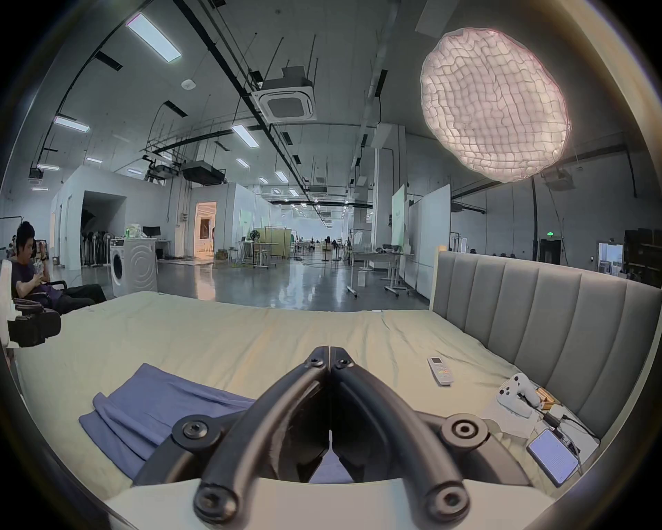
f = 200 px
Q1. distance camera the spot at 238,200
Roughly is fine.
A1. 22 feet.

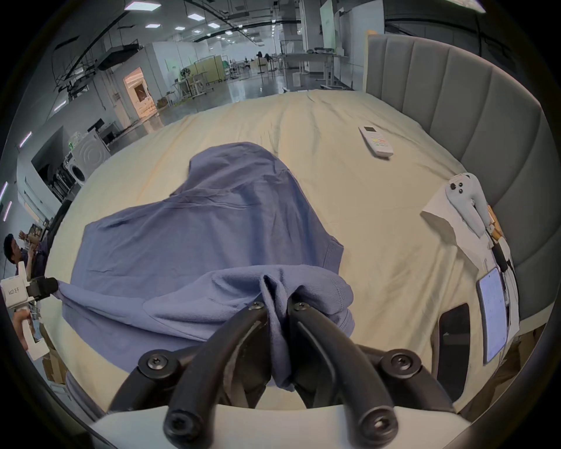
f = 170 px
Q2. distance camera the spot at 348,157
Roughly is fine.
A2. 1 foot.

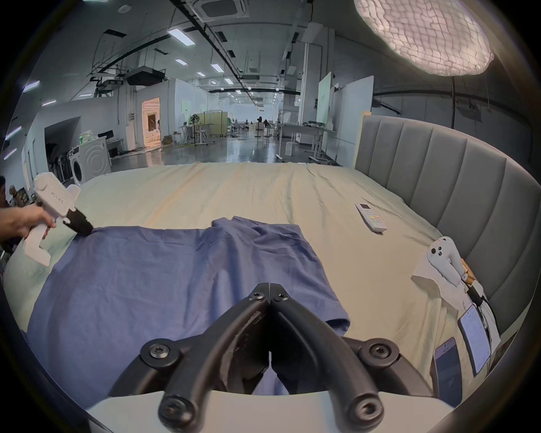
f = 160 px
Q3. distance camera the spot at 214,82
Roughly is fine.
A3. 17 feet.

